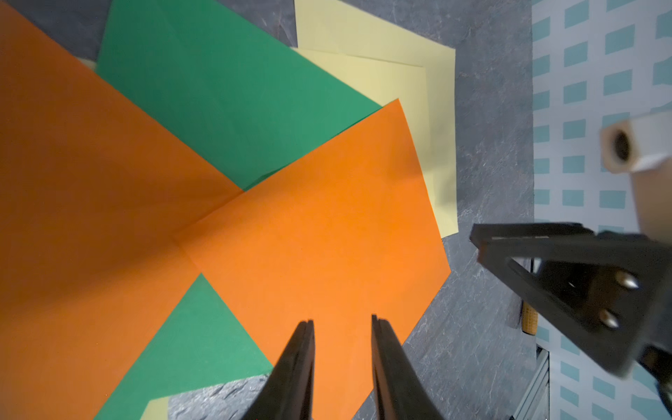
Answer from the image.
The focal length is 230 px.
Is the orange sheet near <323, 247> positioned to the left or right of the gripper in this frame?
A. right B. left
B
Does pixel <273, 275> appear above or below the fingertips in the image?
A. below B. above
B
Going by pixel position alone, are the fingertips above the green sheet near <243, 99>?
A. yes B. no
B
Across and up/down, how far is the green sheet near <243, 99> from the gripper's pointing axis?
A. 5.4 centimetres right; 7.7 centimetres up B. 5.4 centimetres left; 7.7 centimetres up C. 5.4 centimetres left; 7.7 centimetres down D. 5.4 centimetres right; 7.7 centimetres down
B
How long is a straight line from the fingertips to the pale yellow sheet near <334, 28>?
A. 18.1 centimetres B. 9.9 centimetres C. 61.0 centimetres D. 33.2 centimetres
A
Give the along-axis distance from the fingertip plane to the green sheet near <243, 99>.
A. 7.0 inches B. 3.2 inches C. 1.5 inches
B
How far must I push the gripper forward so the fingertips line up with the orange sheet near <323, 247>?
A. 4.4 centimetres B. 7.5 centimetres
B
